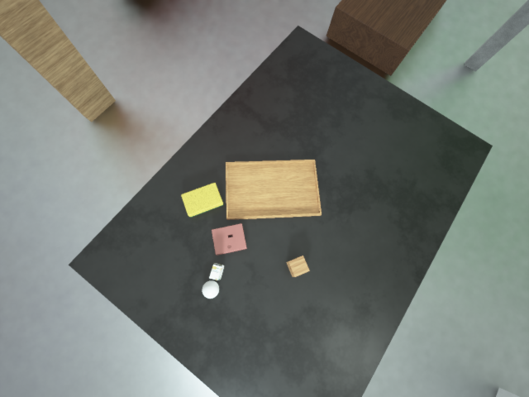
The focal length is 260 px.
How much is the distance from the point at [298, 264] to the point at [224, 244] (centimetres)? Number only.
20.3
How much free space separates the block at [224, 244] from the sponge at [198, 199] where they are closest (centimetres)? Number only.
6.0
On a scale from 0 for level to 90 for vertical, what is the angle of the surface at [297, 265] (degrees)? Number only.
0
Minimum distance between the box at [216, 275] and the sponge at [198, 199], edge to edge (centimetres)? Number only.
14.8
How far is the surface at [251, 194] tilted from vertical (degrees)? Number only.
90
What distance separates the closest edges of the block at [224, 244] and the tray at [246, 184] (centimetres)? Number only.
1.8
